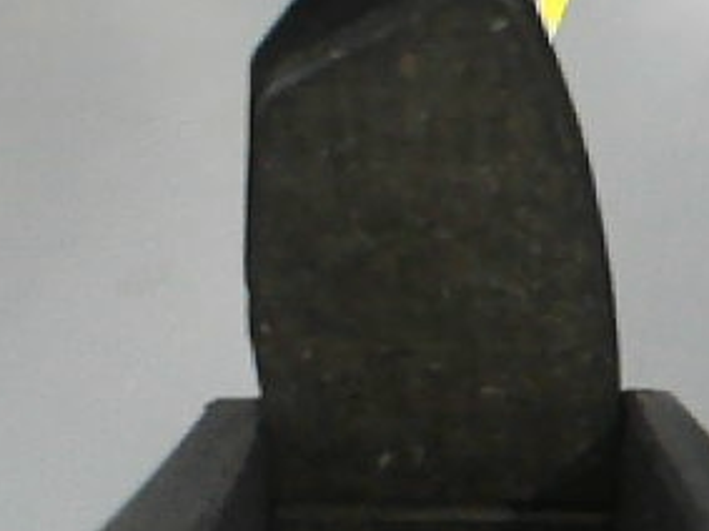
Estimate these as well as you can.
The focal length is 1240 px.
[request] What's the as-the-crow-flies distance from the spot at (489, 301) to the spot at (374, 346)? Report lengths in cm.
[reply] 1.2 cm
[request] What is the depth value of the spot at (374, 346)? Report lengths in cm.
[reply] 12.5 cm
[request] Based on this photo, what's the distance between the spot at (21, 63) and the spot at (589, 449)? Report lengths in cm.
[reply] 237.9 cm
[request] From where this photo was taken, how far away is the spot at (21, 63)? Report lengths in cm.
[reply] 237.6 cm
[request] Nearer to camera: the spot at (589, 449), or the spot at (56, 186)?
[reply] The spot at (589, 449)
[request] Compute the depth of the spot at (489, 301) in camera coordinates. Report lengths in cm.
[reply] 12.4 cm
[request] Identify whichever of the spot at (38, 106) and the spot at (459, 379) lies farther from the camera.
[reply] The spot at (38, 106)
